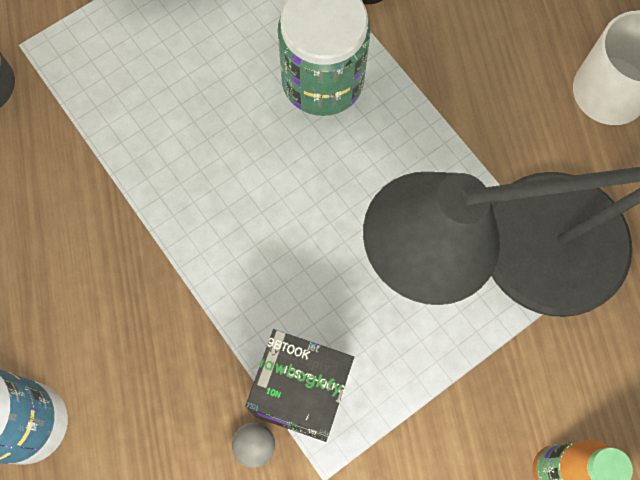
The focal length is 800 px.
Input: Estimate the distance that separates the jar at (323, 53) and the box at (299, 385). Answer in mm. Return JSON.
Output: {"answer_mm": 303}
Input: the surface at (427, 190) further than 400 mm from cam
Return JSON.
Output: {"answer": true}
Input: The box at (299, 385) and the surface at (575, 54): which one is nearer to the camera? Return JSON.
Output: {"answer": "box at (299, 385)"}
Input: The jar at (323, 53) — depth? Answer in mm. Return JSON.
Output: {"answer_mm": 735}
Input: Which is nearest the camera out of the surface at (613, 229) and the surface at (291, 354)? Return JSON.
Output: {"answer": "surface at (291, 354)"}
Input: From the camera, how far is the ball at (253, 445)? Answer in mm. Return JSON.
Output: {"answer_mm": 715}
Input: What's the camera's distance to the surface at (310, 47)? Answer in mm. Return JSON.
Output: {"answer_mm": 736}
